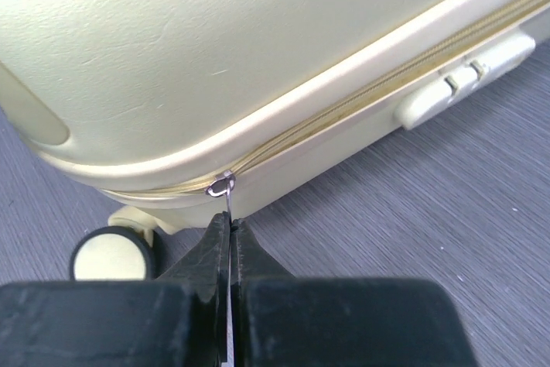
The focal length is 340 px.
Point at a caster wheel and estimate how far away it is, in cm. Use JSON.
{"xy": [113, 254], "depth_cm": 21.4}
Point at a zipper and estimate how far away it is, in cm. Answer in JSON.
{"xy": [466, 42], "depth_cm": 15.4}
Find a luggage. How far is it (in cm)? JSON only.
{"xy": [158, 92], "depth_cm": 11.5}
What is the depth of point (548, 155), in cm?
24.0
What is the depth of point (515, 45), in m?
0.173
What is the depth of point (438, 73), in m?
0.163
